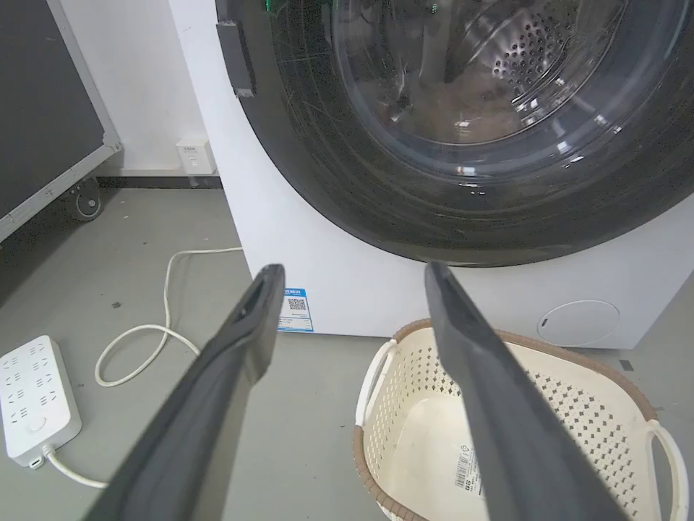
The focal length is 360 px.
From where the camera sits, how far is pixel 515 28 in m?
0.330

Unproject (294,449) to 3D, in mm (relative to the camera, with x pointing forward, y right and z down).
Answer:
(518, -75, 274)

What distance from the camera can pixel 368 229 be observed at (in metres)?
0.420

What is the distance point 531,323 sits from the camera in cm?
54.0

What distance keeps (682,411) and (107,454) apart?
875 millimetres

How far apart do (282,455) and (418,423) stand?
0.203 metres

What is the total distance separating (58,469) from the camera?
0.525m

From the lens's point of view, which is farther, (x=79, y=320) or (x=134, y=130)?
(x=134, y=130)

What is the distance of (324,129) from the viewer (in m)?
0.362

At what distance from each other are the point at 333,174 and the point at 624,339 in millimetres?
530

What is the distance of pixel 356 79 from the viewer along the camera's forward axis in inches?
14.27

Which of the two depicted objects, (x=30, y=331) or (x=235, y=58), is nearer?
(x=235, y=58)

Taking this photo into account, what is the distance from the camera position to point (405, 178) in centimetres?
39.6

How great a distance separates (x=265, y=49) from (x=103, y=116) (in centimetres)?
97.3

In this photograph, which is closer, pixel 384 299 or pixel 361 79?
pixel 361 79

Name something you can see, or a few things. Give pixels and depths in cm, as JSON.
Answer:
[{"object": "washing machine", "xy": [362, 293], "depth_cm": 54.6}]

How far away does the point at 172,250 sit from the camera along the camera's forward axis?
35.86 inches

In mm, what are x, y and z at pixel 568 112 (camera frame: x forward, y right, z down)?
(363, 239, -159)
